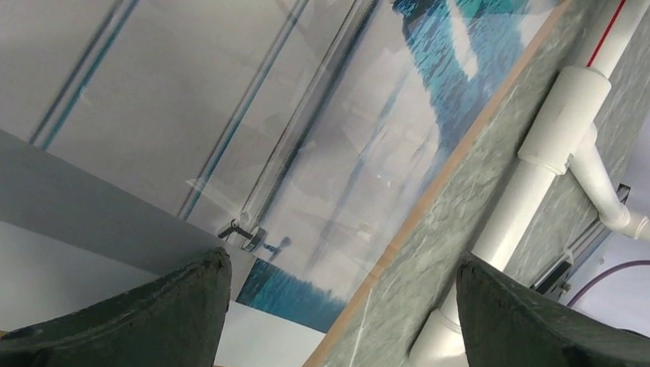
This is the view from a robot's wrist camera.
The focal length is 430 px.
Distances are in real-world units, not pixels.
Q1. Please estimate how far point (617, 72) lies from point (485, 28).
A1. 0.246 metres.

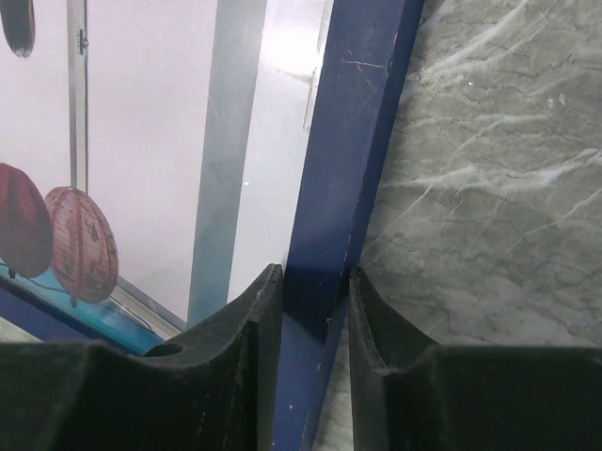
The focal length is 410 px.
Q2. Please estimate how far point (404, 289) lies from point (253, 301).
A2. 0.063 metres.

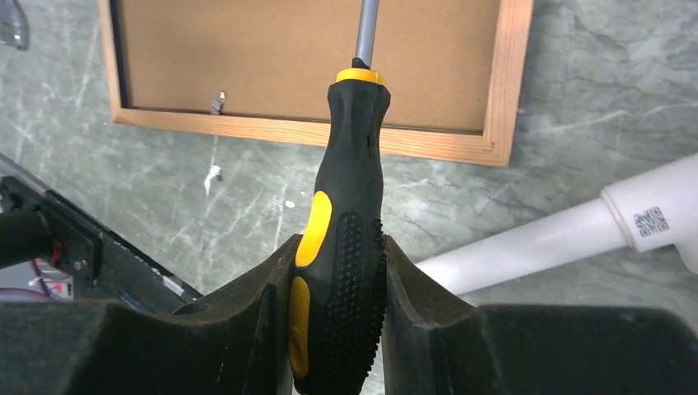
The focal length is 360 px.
Q3. Please estimate how far point (518, 257) lies from point (296, 192).
A3. 0.160 metres.

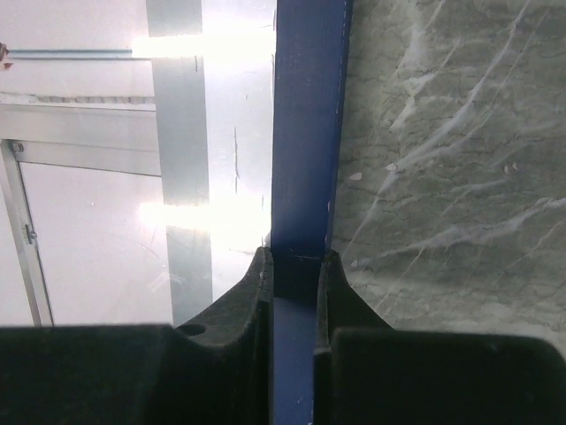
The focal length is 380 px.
Q4. Please estimate how far point (398, 89) lies from point (244, 52).
A4. 0.053 metres.

